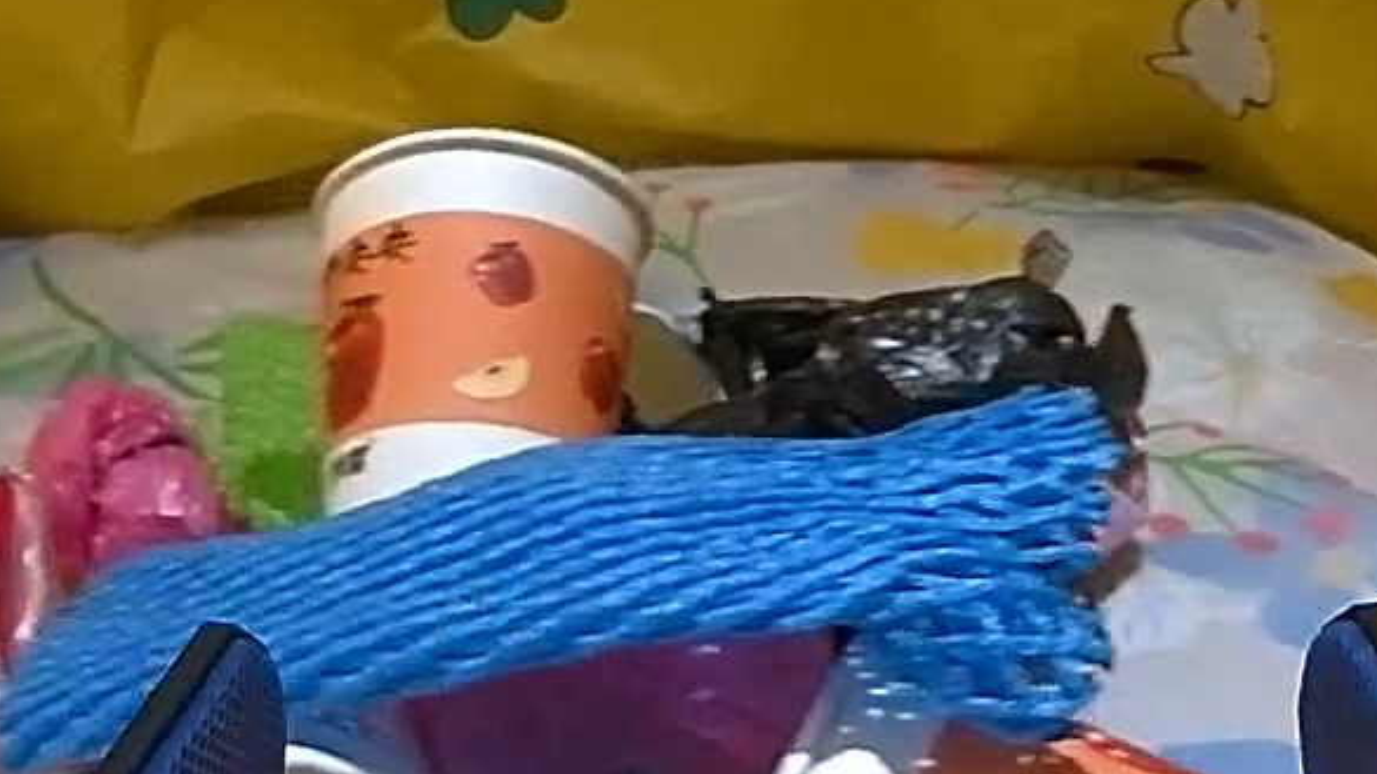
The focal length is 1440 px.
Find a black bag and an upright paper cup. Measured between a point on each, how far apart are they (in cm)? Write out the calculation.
Black bag: at (895, 337), depth ≈ 30.6 cm
Upright paper cup: at (471, 290), depth ≈ 26.1 cm
Difference across the image ≈ 8.2 cm
Depth difference = 30.6 - 26.1 = 4.5 cm
Total distance = sqrt(difference across the image^2 + depth difference^2) = sqrt(8.2^2 + 4.5^2) = 9.4 cm
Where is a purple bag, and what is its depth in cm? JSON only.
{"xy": [624, 765], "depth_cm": 19.6}
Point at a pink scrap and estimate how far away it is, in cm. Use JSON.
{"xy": [130, 466], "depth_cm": 30.0}
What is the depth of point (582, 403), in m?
0.27
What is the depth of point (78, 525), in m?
0.29
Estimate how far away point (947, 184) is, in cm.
58.1
